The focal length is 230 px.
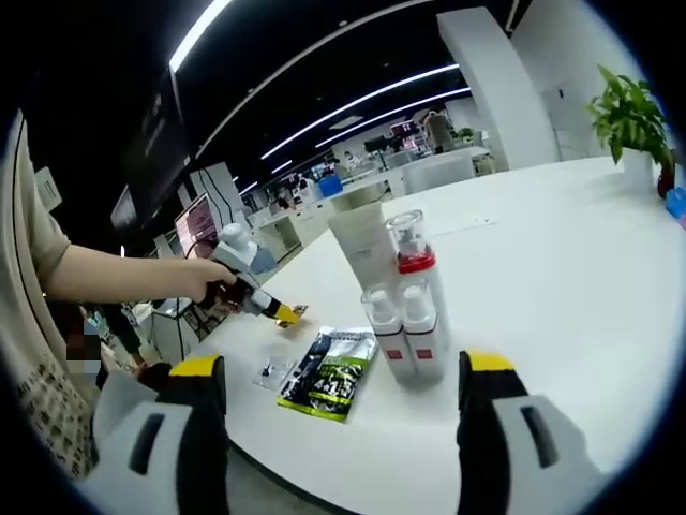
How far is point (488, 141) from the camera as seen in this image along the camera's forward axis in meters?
2.805

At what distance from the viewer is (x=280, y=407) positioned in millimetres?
246

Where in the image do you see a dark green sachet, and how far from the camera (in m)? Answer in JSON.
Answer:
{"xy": [332, 371], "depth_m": 0.272}

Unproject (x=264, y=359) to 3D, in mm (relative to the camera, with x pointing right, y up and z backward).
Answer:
(-139, -187, -359)

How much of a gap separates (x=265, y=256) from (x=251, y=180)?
2.510 meters

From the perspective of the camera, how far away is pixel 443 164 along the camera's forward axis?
3.474 feet

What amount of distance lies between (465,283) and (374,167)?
15.686 feet

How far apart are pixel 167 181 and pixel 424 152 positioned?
4503 mm

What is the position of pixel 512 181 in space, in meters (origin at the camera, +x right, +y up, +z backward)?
(0.656, 0.284, -0.639)

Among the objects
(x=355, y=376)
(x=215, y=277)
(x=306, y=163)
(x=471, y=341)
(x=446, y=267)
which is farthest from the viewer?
(x=306, y=163)

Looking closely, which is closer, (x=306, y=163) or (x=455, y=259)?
(x=455, y=259)

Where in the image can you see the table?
(568, 247)

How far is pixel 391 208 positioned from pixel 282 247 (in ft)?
10.510

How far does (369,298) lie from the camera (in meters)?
0.195

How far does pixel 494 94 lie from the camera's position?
58.96 inches

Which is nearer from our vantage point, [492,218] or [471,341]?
[471,341]

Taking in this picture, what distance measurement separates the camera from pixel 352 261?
0.238m

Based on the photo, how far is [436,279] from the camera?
20.1 centimetres

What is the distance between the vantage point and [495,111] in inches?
62.88

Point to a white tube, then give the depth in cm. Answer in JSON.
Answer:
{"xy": [361, 249], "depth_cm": 22.9}
